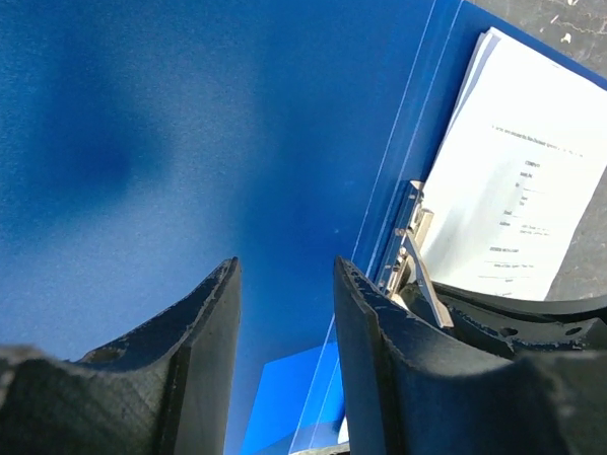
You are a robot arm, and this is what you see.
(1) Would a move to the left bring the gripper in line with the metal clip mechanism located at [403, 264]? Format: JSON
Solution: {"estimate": false}
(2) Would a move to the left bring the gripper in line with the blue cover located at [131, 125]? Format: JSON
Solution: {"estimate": true}
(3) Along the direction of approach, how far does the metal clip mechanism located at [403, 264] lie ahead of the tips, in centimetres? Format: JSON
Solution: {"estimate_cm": 7.7}
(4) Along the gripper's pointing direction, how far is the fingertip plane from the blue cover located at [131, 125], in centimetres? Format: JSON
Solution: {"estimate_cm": 6.4}
